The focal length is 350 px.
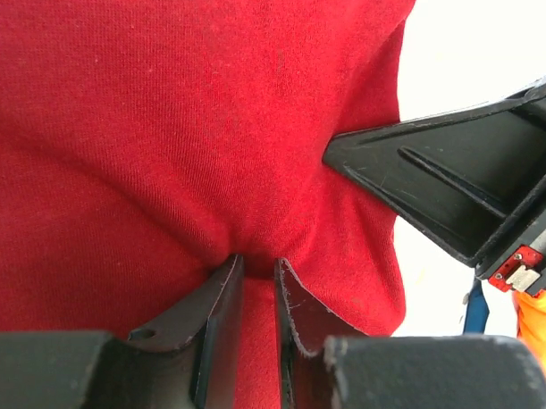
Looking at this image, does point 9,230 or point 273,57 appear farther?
point 273,57

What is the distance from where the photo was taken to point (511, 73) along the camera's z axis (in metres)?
0.317

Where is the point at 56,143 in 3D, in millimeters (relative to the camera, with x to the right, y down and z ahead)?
(-57, -16, 92)

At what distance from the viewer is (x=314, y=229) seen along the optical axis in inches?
6.45

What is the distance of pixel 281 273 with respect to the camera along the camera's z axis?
4.68 inches

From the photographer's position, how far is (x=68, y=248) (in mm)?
98

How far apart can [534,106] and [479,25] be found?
0.179 metres

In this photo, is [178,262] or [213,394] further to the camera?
[178,262]

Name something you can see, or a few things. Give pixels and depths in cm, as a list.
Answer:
- red cloth [164,122]: 10.3 cm

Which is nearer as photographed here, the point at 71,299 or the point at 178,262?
the point at 71,299

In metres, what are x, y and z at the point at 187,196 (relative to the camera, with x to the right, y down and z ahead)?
(-0.028, -0.003, 0.114)

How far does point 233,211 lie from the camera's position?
12.7 centimetres

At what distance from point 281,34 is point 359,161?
0.219 ft

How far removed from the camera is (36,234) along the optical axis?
0.093m

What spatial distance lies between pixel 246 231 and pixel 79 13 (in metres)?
0.085

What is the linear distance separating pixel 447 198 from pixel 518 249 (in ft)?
0.108

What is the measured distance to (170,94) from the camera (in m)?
0.102

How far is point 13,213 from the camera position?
0.295ft
